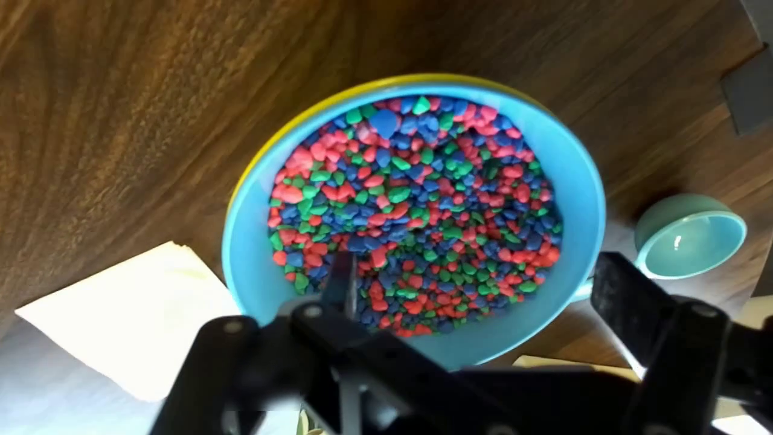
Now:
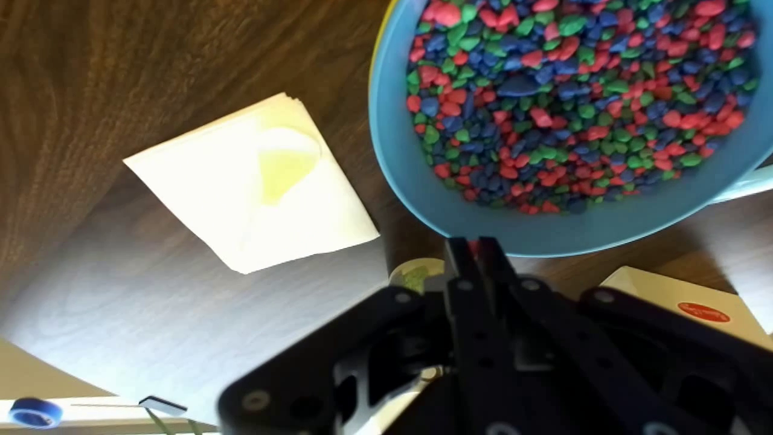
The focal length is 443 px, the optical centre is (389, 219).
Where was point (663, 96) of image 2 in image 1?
[495, 237]
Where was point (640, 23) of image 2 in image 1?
[458, 187]
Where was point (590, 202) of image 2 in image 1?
[457, 323]
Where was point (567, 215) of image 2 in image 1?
[439, 335]
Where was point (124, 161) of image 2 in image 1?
[16, 311]
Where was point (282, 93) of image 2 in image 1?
[170, 241]
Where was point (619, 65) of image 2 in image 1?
[452, 216]
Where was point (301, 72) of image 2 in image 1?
[185, 223]
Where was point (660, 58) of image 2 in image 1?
[485, 208]
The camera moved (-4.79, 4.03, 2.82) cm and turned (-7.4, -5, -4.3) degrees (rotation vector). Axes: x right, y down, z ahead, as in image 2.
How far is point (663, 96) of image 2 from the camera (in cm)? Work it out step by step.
Same point in image 1: (495, 237)
Lens distortion: small
With the camera's turn undone = (495, 237) rotated by (7.4, 5, 4.3) degrees = (538, 189)
Shift in x = 538 - 663 = -125 px
Pixels from centre = 538 - 389 = 149 px
Depth = (focal length * move right - pixels from centre * move ahead) / shift = (443 * (-4.79) - 149 * 2.82) / (-125) = (-2121.97 - 420.18) / (-125) = -2542.15 / (-125) = 20.3 cm
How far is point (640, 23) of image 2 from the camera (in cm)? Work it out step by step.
Same point in image 1: (458, 187)
Lens distortion: small
With the camera's turn undone = (458, 187) rotated by (7.4, 5, 4.3) degrees = (504, 135)
Shift in x = 504 - 640 = -136 px
Pixels from centre = 504 - 389 = 115 px
Depth = (focal length * move right - pixels from centre * move ahead) / shift = (443 * (-4.79) - 115 * 2.82) / (-136) = (-2121.97 - 324.3) / (-136) = -2446.27 / (-136) = 18.0 cm
